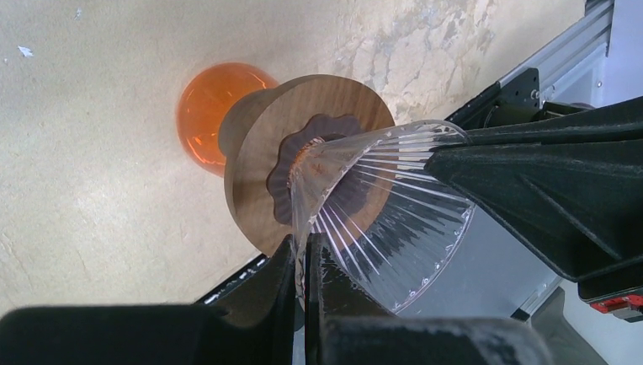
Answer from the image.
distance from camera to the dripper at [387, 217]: 7.6 inches.
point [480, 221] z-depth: 21.4 inches.
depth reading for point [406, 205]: 7.5 inches.
